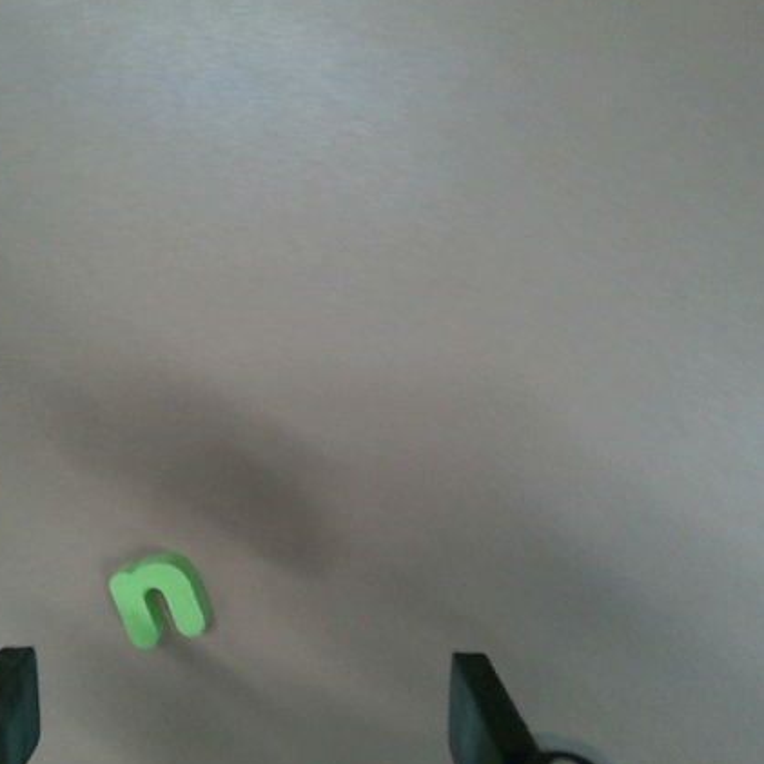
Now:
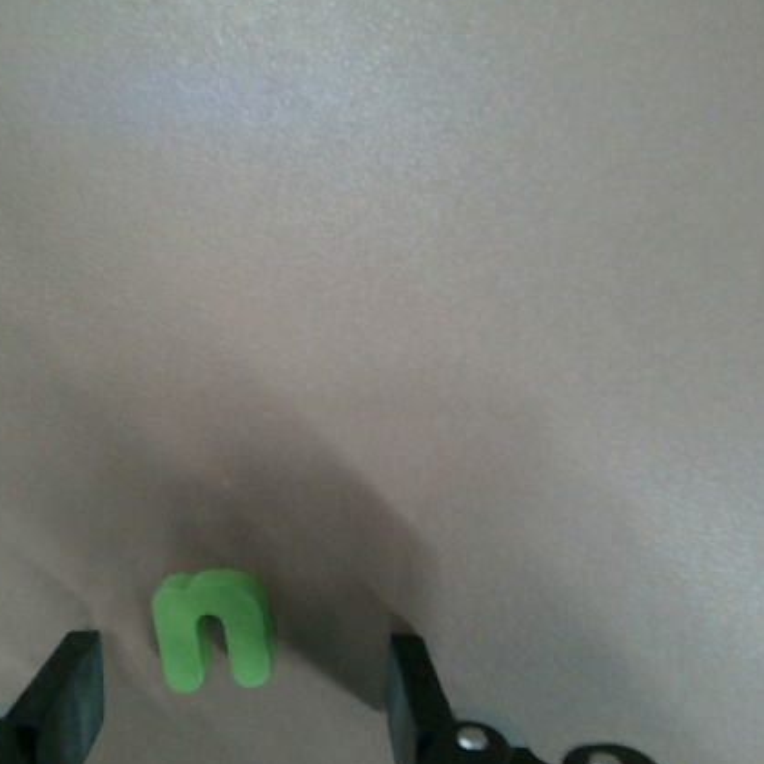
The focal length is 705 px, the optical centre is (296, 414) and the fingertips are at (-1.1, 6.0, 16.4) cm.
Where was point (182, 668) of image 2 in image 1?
[141, 631]
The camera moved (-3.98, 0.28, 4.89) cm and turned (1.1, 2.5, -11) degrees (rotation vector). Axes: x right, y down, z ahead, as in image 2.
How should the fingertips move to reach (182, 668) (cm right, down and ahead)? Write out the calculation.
Same point in image 1: (141, 631)
Lens distortion: small
With the camera's turn undone = (141, 631) rotated by (-1.1, -2.5, 11) degrees = (67, 611)
Disparity in x = 67 − 182 = -115 px
Pixels from centre = 67 − 296 = -229 px
Depth = (focal length × move right − pixels from centre × move ahead) ÷ disparity = (705 × (-3.98) − (-229) × 4.89) ÷ (-115) = (-2805.9 − (-1119.81)) ÷ (-115) = -1686.09 ÷ (-115) = 14.7 cm
Right of the camera = (x − centre x) × depth ÷ focal length = (182 − 296) × 14.7 ÷ 705 = -2.4 cm
Down from the camera = (y − centre y) × depth ÷ focal length = (668 − 414) × 14.7 ÷ 705 = 5.3 cm
Offset = (right, down, depth) − fingertips = (-2.4, 5.3, 14.7) − (-1.1, 6.0, 16.4) = (-1.3, -0.7, -1.7) cm
Between the fingers? yes
